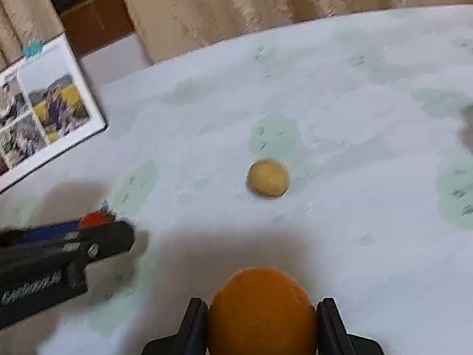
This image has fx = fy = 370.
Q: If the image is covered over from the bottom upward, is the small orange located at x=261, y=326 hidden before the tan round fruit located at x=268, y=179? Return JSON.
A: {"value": "yes"}
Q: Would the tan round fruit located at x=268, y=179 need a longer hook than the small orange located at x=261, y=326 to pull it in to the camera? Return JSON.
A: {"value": "yes"}
